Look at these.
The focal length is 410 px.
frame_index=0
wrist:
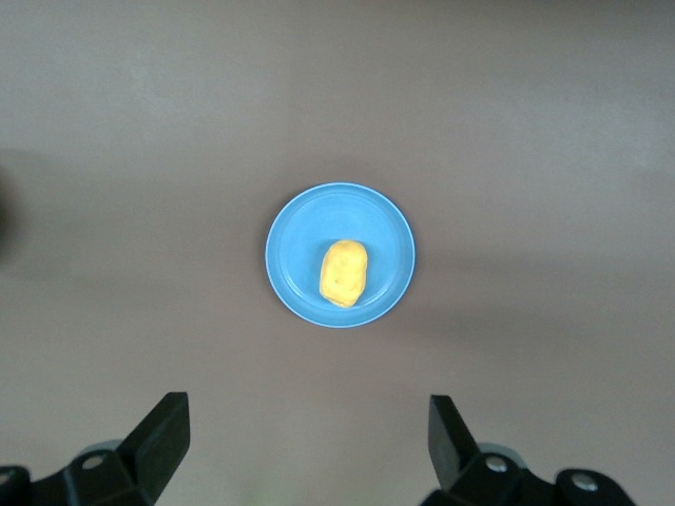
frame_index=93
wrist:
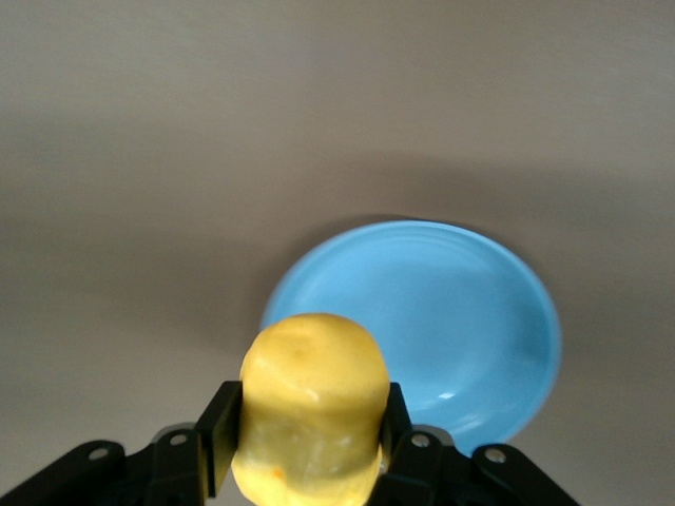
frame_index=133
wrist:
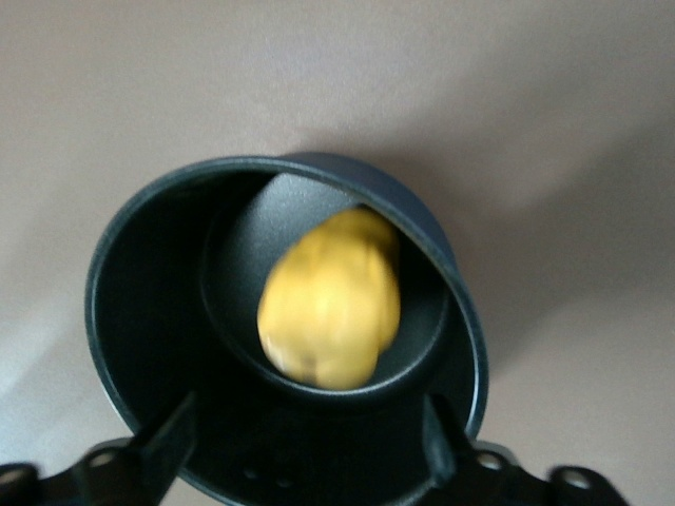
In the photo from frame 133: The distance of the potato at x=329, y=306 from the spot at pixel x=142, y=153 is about 16 centimetres.
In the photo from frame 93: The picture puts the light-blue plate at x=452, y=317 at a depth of 28 centimetres.
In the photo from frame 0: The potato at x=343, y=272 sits 52 centimetres from the camera.
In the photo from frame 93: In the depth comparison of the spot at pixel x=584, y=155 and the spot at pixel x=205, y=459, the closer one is the spot at pixel x=205, y=459.
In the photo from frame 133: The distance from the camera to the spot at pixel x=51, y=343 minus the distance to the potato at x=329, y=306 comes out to 15 centimetres.
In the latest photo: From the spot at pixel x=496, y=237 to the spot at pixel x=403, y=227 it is 10 centimetres.
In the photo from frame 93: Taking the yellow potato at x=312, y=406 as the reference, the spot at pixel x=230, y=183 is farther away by 14 centimetres.
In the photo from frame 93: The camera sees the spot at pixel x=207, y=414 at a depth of 13 centimetres.
